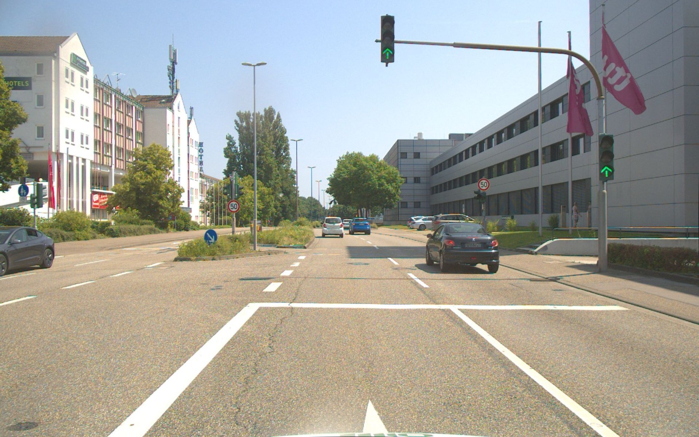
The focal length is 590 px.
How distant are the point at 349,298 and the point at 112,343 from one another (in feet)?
16.0

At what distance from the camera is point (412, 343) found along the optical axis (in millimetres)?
7289

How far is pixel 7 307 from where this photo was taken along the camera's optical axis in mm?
10578

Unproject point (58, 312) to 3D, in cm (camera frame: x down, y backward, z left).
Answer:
(152, -959, 485)

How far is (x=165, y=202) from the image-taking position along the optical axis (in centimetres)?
6046

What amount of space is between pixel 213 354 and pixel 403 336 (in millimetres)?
2488

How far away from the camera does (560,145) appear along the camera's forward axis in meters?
46.6

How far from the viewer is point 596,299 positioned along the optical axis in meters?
11.3

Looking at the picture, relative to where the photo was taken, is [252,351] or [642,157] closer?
[252,351]

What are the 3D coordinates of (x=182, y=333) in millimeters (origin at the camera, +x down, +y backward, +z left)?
(1484, -7711, 2258)

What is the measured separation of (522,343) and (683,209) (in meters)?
21.3

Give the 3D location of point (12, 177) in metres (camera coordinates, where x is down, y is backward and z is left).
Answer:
(-1.75, -29.26, 17.06)

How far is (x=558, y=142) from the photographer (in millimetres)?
46972

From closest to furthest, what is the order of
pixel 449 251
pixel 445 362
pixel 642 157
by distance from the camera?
pixel 445 362 → pixel 449 251 → pixel 642 157

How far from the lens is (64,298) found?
11722 mm

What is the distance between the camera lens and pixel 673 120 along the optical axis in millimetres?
25704

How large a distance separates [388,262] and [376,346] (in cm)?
1321

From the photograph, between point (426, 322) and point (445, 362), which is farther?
point (426, 322)

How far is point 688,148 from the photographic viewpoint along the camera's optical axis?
24971 mm

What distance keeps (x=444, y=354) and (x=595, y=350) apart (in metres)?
1.86

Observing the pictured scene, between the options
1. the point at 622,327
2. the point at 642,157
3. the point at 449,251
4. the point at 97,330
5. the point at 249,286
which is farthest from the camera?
the point at 642,157

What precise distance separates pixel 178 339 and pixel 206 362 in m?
1.39

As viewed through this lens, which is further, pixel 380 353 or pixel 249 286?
pixel 249 286
